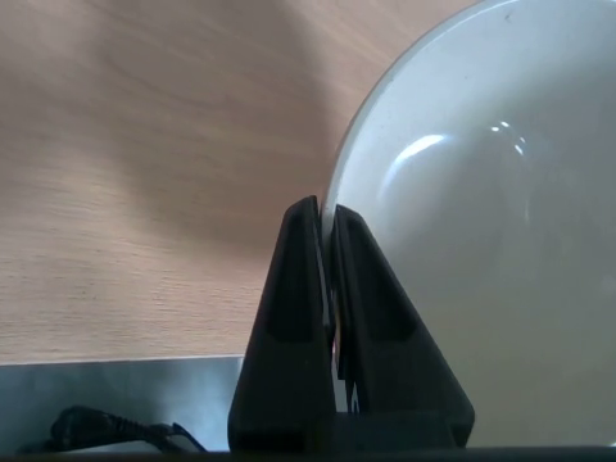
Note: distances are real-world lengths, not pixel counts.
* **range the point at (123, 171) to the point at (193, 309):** 5.5 cm.
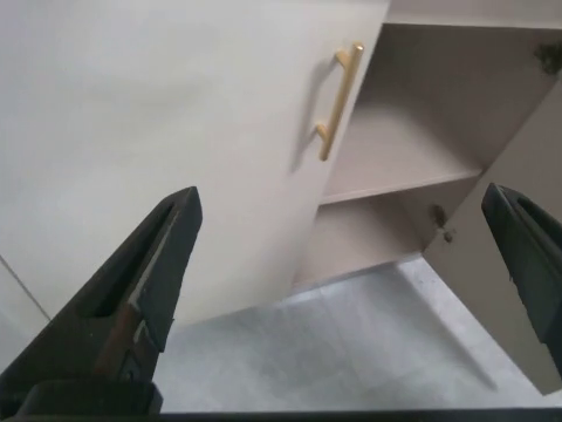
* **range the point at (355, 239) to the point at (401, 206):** 17.6 cm.
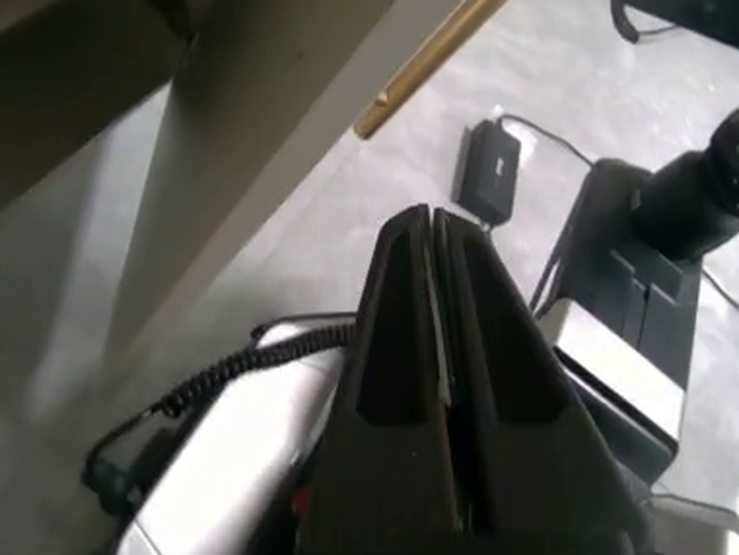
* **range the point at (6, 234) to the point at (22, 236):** 1.5 cm.
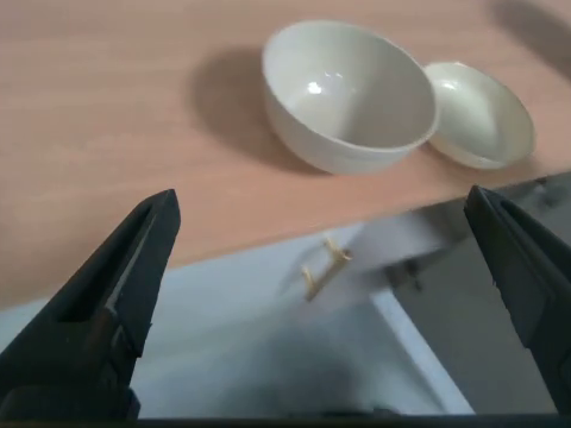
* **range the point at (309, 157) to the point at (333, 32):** 11.5 cm.
